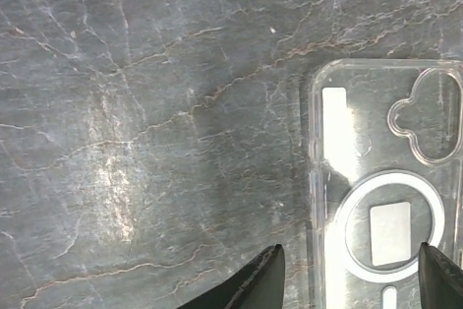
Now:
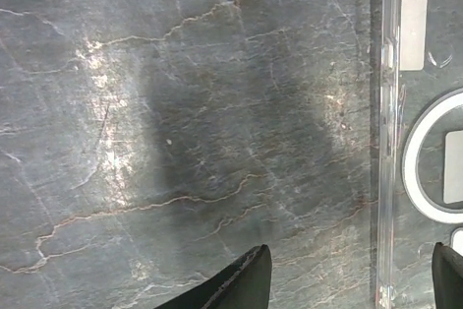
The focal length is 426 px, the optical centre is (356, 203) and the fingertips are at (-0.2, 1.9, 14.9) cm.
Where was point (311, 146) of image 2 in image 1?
[254, 220]
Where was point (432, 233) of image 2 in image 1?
[364, 291]
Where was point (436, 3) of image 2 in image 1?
[355, 106]
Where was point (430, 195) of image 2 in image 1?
[360, 259]
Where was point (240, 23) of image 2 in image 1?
[193, 127]
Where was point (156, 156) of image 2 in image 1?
[124, 232]
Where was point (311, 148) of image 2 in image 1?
[254, 222]
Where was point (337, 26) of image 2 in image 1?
[273, 127]
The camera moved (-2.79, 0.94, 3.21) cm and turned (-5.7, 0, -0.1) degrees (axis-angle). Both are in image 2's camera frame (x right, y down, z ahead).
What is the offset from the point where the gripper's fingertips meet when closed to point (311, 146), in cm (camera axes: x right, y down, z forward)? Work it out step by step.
In image 1: (254, 220)
Lens distortion: small
Corrected for the turn = (254, 220) rotated by (5.7, 0, 0.1) degrees = (254, 177)
Shift in x = 254 - 311 = -57 px
Pixels from centre = 254 - 356 = -102 px
Depth = (focal length * move right - pixels from centre * move ahead) / shift = (426 * (-2.79) - (-102) * 3.21) / (-57) = (-1188.54 - (-327.42)) / (-57) = -861.12 / (-57) = 15.1 cm
Right of the camera = (x - centre x) * depth / focal length = (311 - 356) * 15.1 / 426 = -1.6 cm
Down from the camera = (y - centre y) * depth / focal length = (146 - 203) * 15.1 / 426 = -2.0 cm
Offset = (right, down, depth) - fingertips = (-1.6, -2.0, 15.1) - (-0.2, 1.9, 14.9) = (-1.4, -3.9, 0.2) cm
Is that point where the fingertips would close? no
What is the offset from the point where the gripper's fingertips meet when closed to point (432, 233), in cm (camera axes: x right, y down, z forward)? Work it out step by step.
In image 1: (364, 291)
Lens distortion: small
Corrected for the turn = (364, 291) rotated by (5.7, 0, 0.1) degrees = (364, 248)
Shift in x = 364 - 432 = -68 px
Pixels from centre = 364 - 356 = 8 px
Depth = (focal length * move right - pixels from centre * move ahead) / shift = (426 * (-2.79) - 8 * 3.21) / (-68) = (-1188.54 - 25.68) / (-68) = -1214.22 / (-68) = 17.9 cm
Right of the camera = (x - centre x) * depth / focal length = (432 - 356) * 17.9 / 426 = 3.2 cm
Down from the camera = (y - centre y) * depth / focal length = (233 - 203) * 17.9 / 426 = 1.3 cm
Offset = (right, down, depth) - fingertips = (3.2, 1.3, 17.9) - (-0.2, 1.9, 14.9) = (3.4, -0.6, 3.0) cm
Is that point where the fingertips would close? no
